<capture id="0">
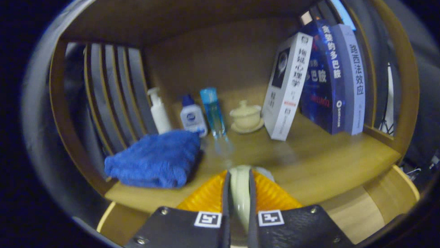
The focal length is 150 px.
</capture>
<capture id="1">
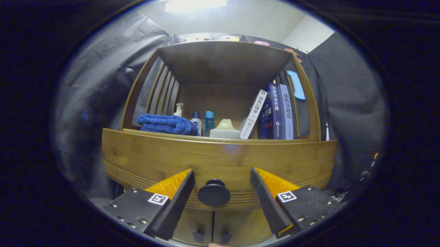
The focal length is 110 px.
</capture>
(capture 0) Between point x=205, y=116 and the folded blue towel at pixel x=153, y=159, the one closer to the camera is the folded blue towel at pixel x=153, y=159.
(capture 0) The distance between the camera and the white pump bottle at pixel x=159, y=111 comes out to 40 cm.
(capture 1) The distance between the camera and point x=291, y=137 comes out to 35 cm.
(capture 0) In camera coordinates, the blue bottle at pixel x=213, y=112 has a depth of 37 cm.
